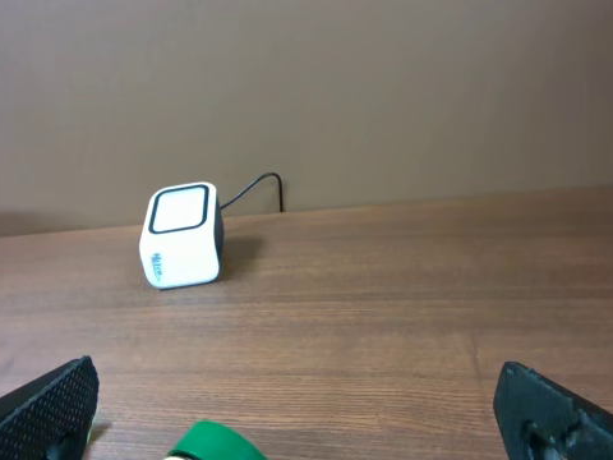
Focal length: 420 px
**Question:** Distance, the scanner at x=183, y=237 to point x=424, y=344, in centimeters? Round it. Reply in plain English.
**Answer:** Point x=424, y=344 lies at a distance from the scanner at x=183, y=237 of about 29 cm.

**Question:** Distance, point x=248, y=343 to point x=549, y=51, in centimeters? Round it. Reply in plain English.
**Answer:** Point x=549, y=51 lies at a distance from point x=248, y=343 of about 49 cm.

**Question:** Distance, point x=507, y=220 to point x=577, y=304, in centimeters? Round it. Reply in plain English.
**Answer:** Point x=577, y=304 lies at a distance from point x=507, y=220 of about 17 cm.

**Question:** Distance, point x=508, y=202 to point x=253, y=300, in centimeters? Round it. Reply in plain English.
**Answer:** Point x=253, y=300 lies at a distance from point x=508, y=202 of about 37 cm.

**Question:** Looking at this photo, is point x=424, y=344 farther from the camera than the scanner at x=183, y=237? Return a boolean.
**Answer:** False

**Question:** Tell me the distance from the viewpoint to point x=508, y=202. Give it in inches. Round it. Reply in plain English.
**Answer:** In camera coordinates, point x=508, y=202 has a depth of 22 in.

